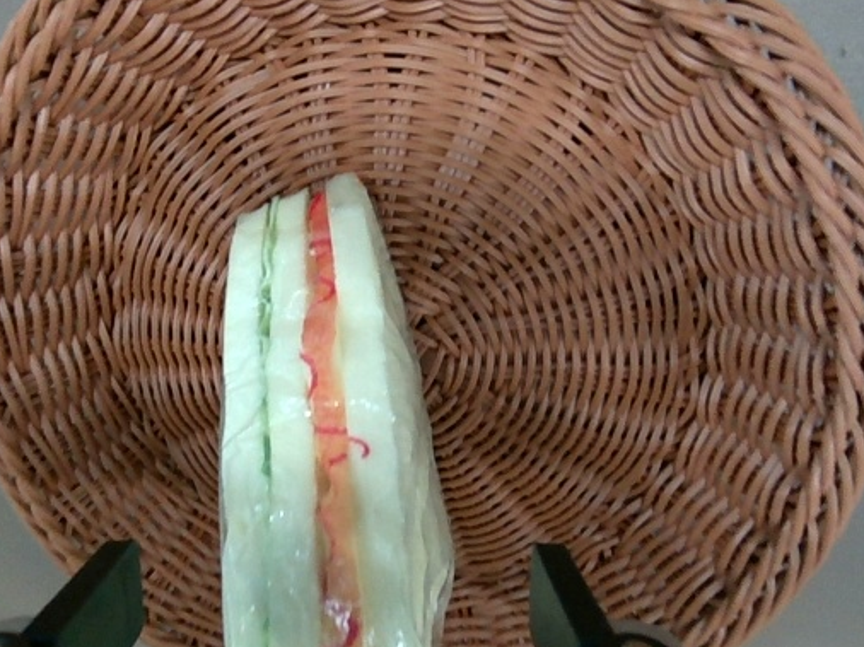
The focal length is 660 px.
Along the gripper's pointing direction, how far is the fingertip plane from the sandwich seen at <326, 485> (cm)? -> 0.9 cm
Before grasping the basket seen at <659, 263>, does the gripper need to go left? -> no
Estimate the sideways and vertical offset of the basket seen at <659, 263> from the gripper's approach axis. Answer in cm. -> 10.2 cm right, 6.7 cm up
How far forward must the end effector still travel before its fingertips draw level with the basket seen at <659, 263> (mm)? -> 67 mm
